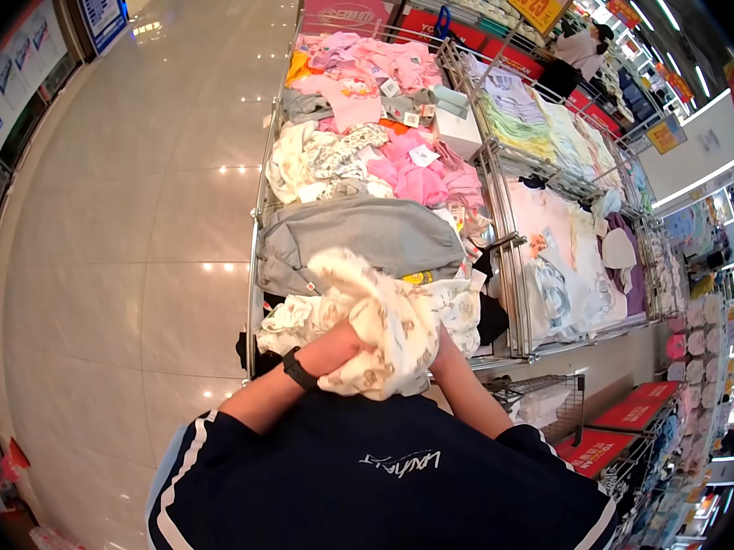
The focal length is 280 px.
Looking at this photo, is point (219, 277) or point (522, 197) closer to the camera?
point (522, 197)

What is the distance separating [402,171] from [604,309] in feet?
3.978

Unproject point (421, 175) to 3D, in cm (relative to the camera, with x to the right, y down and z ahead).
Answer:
(15.3, -27.9, 74.7)

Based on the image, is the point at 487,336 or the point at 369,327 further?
the point at 487,336

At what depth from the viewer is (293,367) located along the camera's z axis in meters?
0.342

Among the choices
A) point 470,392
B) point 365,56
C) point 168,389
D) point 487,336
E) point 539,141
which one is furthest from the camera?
point 168,389

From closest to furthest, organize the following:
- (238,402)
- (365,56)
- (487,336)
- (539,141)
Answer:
(238,402), (487,336), (365,56), (539,141)

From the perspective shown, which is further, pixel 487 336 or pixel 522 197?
pixel 522 197

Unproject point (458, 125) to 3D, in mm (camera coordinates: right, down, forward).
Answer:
(323, -530, 860)

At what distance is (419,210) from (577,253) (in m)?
0.909

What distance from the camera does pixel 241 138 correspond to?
1.676 m

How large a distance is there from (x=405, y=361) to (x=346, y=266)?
0.408 feet

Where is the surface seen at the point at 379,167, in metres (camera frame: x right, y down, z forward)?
(0.034, -0.287, 0.710)

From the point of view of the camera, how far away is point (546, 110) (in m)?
1.256

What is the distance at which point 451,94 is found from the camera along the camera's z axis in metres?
0.889

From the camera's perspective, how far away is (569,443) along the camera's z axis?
1.043 meters

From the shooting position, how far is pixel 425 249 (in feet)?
2.281

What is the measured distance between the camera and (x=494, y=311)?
81.0cm

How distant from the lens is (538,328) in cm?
78.2

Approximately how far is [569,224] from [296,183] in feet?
3.876

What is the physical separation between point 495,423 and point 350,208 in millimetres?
540

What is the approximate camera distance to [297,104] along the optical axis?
0.784 meters

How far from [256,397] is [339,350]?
141 millimetres
